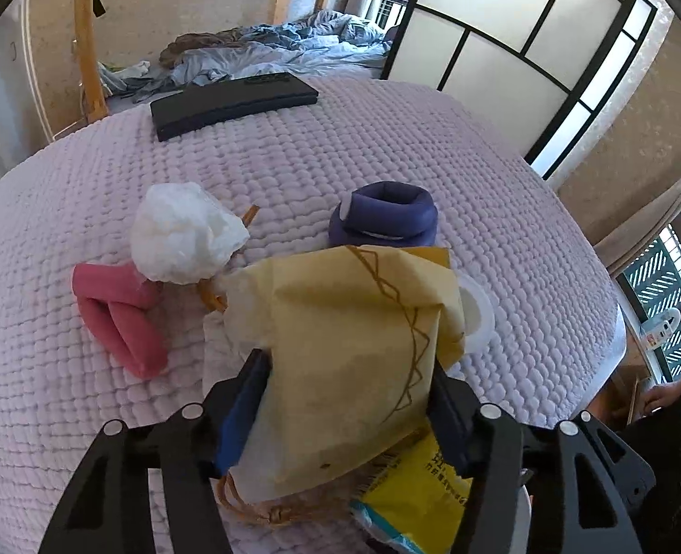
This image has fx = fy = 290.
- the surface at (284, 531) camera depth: 8.5 cm
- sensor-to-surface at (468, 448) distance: 6.0 cm
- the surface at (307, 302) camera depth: 9.2 cm
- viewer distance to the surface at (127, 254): 13.2 cm
